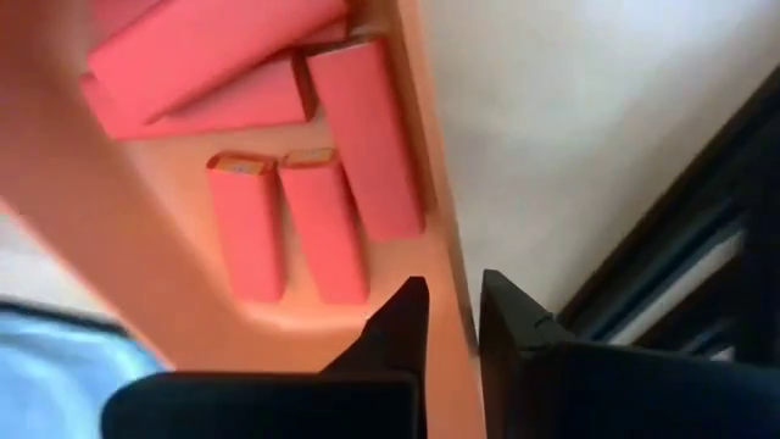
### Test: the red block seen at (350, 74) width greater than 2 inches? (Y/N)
N

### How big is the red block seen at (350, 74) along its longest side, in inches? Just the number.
2.8

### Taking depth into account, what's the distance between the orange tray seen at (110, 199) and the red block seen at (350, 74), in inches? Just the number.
4.4

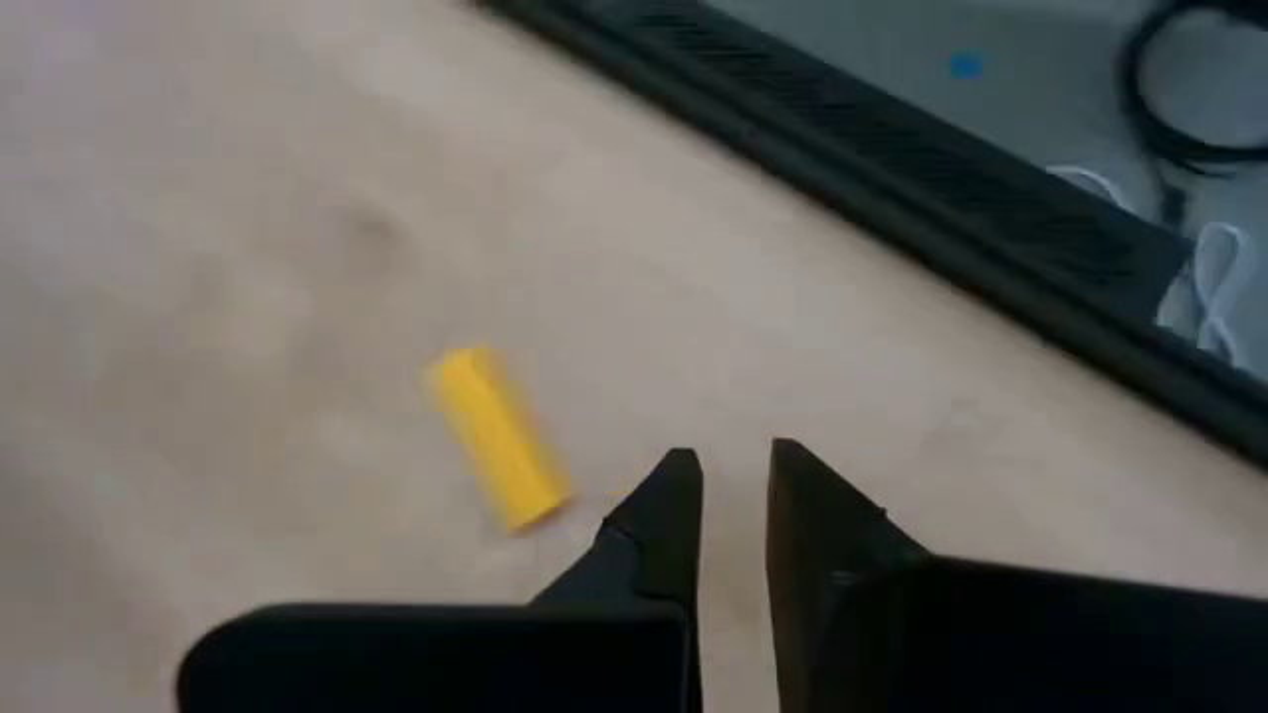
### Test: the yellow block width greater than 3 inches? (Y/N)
N

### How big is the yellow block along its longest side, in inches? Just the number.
3.1

